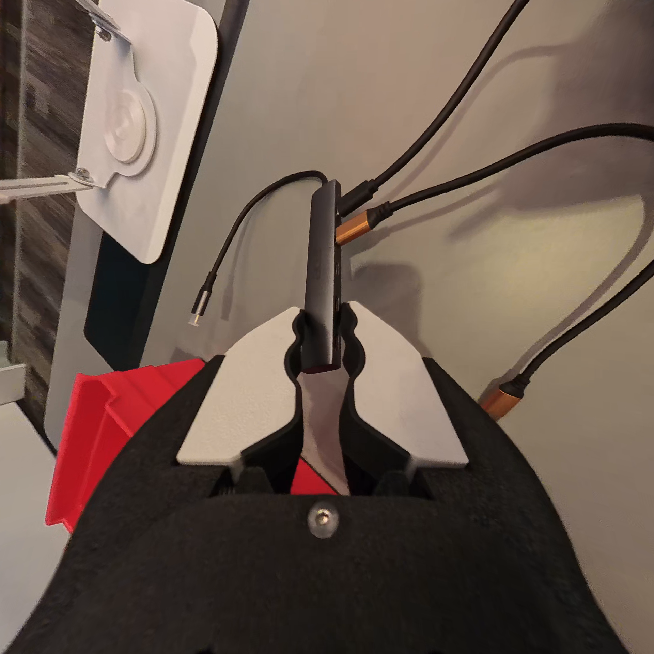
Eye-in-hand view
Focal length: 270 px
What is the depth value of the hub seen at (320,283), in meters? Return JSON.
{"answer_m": 0.142}
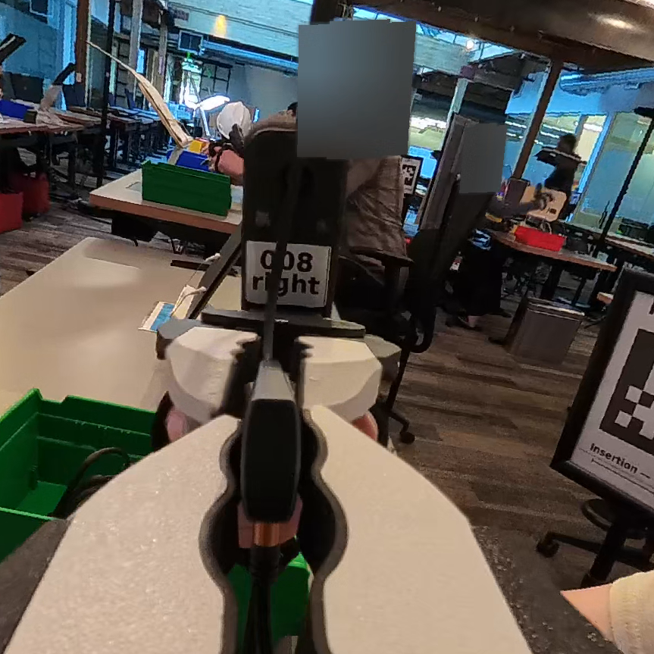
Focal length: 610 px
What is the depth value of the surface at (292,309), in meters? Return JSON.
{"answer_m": 0.304}
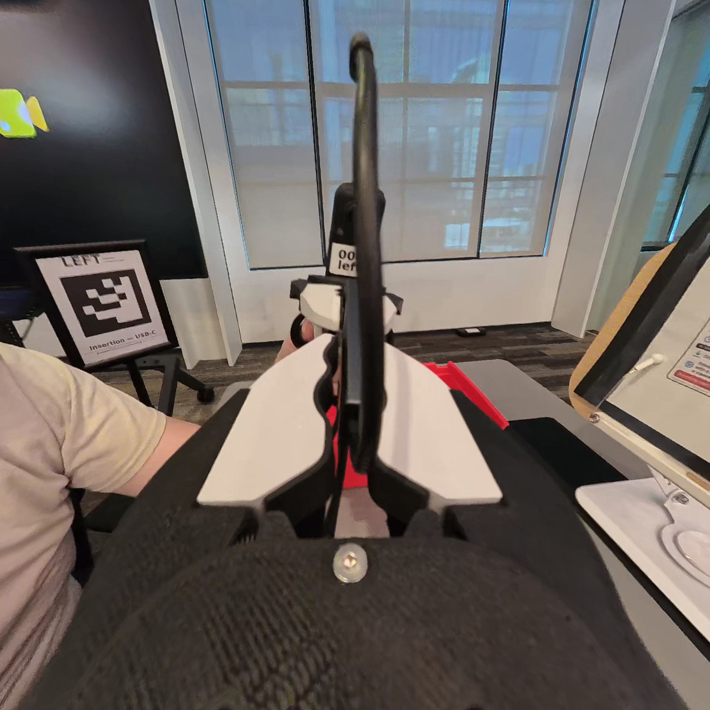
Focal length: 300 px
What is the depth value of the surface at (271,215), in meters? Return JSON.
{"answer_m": 2.648}
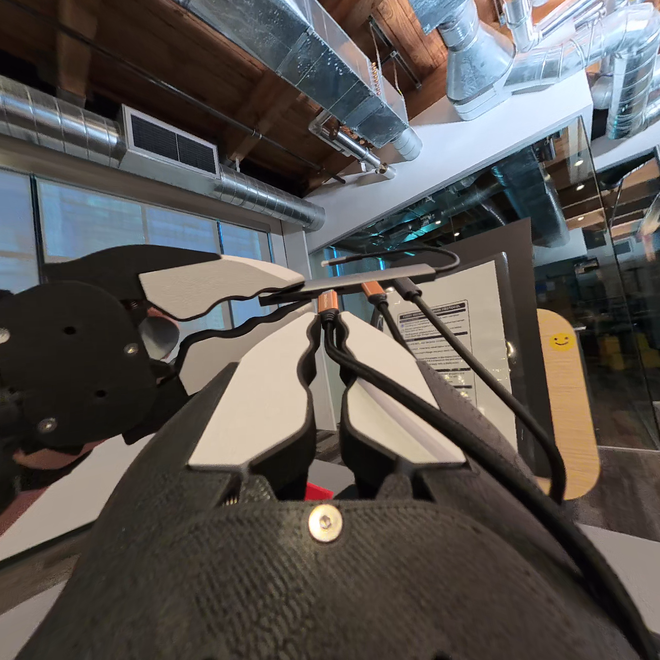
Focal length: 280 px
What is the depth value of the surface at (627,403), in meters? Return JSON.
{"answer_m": 2.765}
